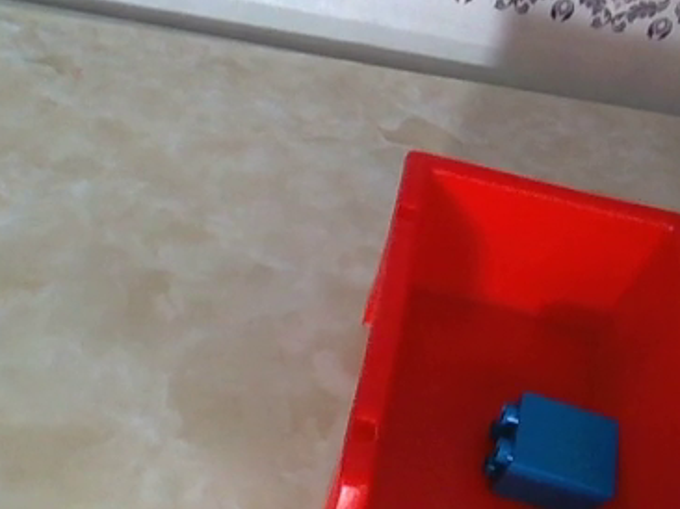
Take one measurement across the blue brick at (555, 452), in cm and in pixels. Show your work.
Real size ≈ 4.1 cm
Edges: (538, 507), (571, 406)
Size in pixels = √((571 - 538)² + (507 - 406)²) = 106 px
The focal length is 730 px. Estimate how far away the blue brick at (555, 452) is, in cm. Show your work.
Distance from the camera = focal length × real size / size in pixels = 730 × 4.1 / 106 = 28.2 cm
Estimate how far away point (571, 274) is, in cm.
31.8
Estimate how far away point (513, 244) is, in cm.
31.1
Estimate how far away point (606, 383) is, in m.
0.315
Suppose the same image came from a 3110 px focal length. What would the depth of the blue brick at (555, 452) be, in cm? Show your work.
Distance from the camera = focal length × real size / size in pixels = 3110 × 4.1 / 106 = 120.3 cm
